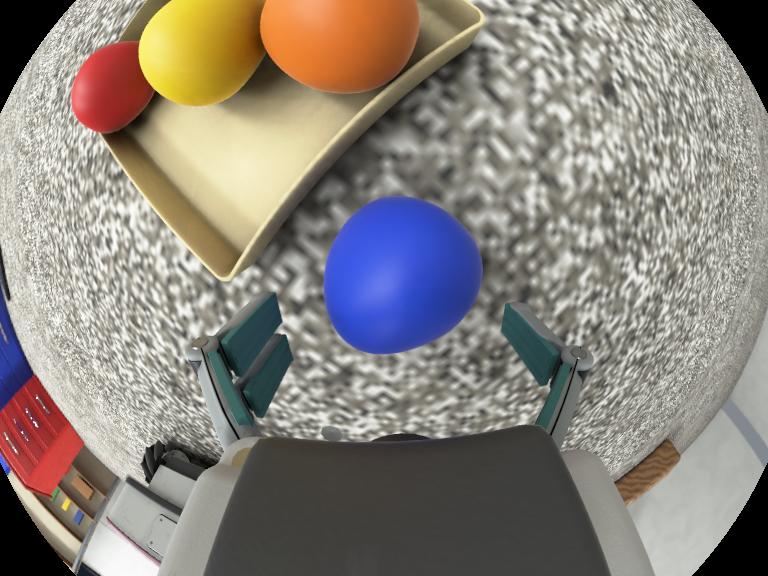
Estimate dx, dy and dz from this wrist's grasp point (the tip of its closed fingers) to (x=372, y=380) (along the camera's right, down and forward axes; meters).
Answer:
(-0.015, 0.059, 0.074)

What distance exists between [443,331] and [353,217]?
6.6 cm

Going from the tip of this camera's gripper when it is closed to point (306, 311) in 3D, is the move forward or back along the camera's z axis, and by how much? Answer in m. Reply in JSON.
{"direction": "forward", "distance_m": 0.048}

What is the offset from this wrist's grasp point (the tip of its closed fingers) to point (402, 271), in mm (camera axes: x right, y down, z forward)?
(1, -25, -45)

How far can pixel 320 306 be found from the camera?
17.8 centimetres

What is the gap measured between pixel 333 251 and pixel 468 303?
2.53 inches

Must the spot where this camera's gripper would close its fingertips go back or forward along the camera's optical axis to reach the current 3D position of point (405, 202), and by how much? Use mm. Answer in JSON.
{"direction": "back", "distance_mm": 30}

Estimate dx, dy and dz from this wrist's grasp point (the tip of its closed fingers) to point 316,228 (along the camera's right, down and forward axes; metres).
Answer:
(-0.048, -0.057, 0.024)

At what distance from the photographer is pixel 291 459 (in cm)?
1.8

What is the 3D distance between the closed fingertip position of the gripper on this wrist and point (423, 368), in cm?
8.7

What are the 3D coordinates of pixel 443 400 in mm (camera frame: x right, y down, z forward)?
(55, 104, 215)

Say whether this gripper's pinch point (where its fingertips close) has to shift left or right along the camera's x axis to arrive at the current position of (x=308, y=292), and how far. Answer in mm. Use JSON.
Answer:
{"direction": "left", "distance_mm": 58}

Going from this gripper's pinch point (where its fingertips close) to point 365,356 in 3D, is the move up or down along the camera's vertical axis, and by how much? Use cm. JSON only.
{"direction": "down", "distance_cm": 3.5}

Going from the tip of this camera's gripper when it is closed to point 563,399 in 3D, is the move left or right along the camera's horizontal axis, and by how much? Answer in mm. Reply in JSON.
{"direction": "right", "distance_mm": 51}

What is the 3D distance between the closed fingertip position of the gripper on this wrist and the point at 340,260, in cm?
4.8

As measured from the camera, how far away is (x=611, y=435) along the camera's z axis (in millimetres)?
285

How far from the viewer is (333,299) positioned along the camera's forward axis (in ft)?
0.338

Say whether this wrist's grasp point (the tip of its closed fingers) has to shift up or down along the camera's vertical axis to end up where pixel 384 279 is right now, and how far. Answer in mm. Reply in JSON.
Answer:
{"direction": "up", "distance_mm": 22}

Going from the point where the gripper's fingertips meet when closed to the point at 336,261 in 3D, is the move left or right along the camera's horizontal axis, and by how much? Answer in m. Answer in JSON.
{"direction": "left", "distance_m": 0.025}

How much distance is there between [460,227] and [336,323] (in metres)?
0.067
